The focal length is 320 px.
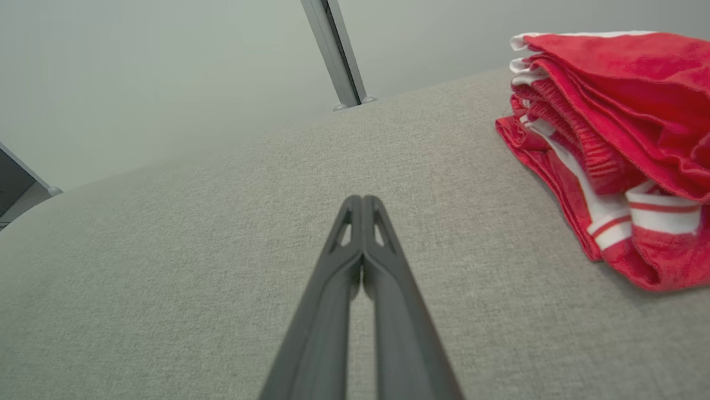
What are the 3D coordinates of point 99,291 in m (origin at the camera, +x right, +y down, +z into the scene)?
(-0.229, 0.082, 0.287)

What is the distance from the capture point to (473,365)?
0.156 meters

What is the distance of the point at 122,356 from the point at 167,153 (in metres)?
0.753

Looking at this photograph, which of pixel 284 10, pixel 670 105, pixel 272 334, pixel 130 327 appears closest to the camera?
pixel 670 105

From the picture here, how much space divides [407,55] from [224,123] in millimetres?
466

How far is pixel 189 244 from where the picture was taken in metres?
0.291

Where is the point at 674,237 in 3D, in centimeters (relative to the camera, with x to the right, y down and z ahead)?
(14.8, 1.8, 13.8)

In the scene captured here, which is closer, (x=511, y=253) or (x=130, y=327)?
(x=511, y=253)

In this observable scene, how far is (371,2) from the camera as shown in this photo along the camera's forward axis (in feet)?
1.884

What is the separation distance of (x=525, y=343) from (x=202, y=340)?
196 mm

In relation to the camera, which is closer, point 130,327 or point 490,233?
point 490,233

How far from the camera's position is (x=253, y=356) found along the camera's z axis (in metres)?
0.196

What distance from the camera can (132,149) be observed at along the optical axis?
2.822ft

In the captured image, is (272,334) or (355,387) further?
(272,334)

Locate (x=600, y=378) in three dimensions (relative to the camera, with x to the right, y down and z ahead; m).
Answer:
(0.109, 0.080, 0.136)

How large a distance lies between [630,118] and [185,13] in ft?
2.436

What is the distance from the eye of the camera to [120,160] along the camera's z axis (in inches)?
35.03

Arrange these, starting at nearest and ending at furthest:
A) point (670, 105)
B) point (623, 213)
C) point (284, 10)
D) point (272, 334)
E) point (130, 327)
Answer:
point (670, 105) → point (623, 213) → point (272, 334) → point (130, 327) → point (284, 10)

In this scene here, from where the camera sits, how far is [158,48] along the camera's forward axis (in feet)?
2.195

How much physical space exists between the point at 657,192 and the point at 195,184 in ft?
1.339

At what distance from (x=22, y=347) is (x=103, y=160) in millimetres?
791

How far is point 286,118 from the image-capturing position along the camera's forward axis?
0.757 m

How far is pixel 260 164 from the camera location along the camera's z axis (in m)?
0.363
